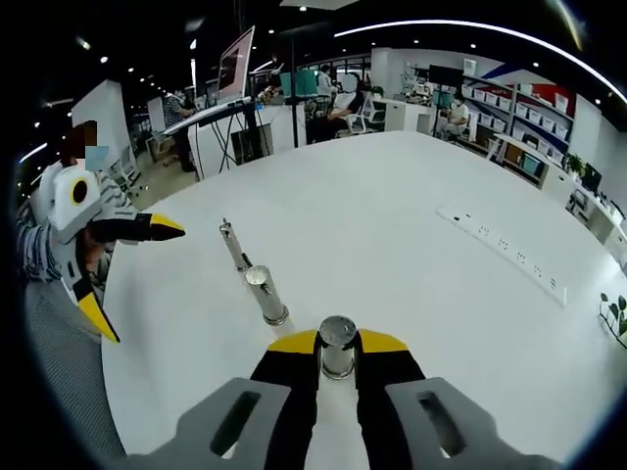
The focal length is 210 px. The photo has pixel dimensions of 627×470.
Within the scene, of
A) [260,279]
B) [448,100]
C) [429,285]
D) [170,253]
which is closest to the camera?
[260,279]

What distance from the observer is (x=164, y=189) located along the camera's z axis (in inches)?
87.39

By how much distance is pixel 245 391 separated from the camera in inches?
2.00

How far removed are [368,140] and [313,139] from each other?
1.673 meters

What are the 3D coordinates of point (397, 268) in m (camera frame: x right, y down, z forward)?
(0.084, 0.035, 0.233)

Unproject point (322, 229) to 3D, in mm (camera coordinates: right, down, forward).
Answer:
(-5, -13, 289)

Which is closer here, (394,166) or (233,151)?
(394,166)

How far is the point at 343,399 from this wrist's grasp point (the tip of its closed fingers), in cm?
6.9

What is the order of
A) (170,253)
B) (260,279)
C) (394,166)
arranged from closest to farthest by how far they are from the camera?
(260,279), (170,253), (394,166)

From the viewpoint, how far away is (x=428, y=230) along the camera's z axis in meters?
0.285

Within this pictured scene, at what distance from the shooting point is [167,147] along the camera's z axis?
10.032 ft

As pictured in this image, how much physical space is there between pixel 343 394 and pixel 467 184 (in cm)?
51.1

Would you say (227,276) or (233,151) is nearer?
(227,276)

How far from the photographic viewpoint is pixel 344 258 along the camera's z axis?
24.9 centimetres

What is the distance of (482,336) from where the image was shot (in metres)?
0.155

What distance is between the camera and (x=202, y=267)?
9.35 inches

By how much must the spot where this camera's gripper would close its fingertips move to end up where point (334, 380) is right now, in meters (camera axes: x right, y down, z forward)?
(0.003, 0.056, 0.018)

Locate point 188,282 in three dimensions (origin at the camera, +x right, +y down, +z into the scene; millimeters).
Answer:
(-176, 56, 218)

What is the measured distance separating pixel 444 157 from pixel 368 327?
2.053 ft

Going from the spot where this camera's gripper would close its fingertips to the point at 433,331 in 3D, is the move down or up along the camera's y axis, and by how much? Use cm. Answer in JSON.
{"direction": "down", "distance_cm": 3.0}

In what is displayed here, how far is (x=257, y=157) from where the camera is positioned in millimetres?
748

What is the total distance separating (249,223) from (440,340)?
11.69 inches

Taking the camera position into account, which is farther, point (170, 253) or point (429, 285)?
point (170, 253)

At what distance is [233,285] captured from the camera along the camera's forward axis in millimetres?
219

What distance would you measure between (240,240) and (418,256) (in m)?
0.243

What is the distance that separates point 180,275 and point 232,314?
108mm

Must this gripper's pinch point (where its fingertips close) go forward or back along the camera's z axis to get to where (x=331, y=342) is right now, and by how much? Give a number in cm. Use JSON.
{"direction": "back", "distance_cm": 2.5}
